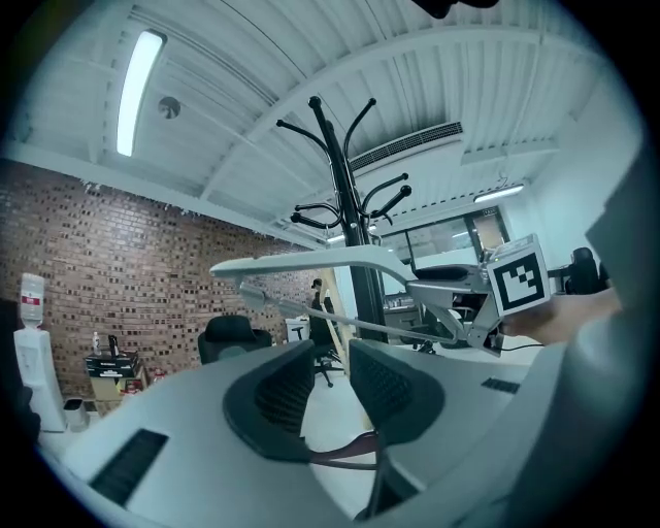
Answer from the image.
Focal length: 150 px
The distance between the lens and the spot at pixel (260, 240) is 12 ft.
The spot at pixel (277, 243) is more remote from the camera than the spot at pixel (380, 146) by 8 ft.
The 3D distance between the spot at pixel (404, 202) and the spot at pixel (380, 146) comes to 8 ft.
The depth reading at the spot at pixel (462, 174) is 9 ft.
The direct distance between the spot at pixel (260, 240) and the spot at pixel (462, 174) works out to 17 ft.
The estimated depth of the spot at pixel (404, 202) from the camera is 13 ft.
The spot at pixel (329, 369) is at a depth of 9 ft.
